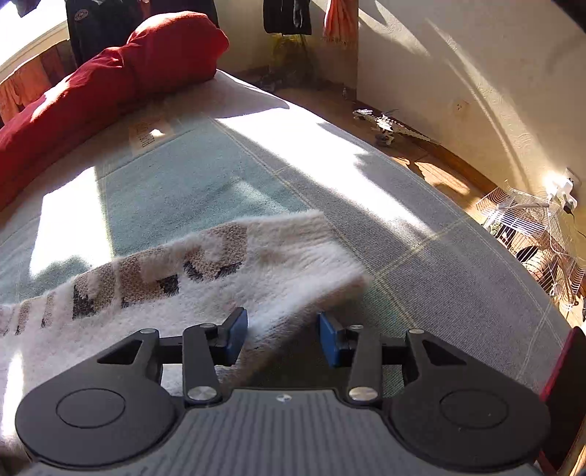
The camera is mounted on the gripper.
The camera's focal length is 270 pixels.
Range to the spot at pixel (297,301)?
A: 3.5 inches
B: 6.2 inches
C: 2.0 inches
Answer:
B
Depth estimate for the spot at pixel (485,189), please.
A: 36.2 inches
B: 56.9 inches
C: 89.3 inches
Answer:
A
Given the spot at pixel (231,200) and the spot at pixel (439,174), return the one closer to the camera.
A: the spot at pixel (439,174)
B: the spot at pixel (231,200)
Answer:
B
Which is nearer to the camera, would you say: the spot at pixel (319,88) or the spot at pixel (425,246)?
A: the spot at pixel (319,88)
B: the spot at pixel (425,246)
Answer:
B
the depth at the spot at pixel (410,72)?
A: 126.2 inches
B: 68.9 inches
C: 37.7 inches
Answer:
C
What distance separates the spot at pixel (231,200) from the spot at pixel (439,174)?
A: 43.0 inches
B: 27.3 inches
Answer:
A
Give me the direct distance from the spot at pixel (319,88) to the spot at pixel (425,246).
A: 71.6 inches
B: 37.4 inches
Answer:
A
